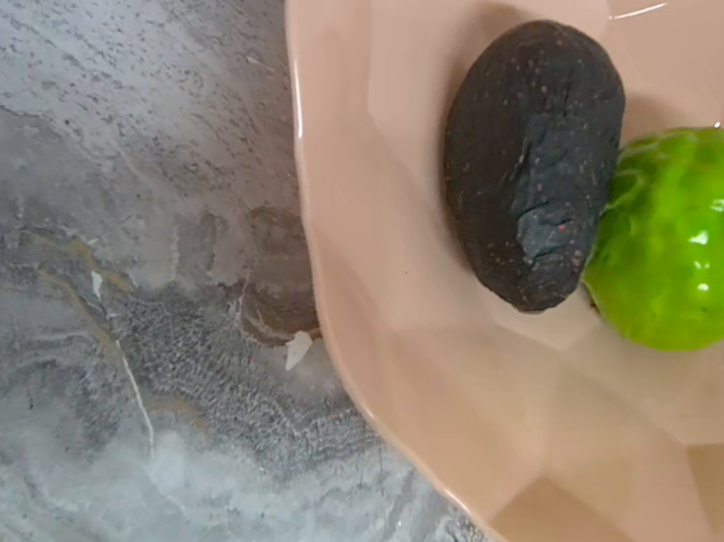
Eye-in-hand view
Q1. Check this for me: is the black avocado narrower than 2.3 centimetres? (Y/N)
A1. N

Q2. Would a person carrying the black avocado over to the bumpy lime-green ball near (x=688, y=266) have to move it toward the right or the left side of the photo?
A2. right

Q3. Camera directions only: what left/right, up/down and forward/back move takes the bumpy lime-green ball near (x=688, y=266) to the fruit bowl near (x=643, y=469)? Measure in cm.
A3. 1.1 centimetres to the left; 6.6 centimetres down; 1.4 centimetres forward

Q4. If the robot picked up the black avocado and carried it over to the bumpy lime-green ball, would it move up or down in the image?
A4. down

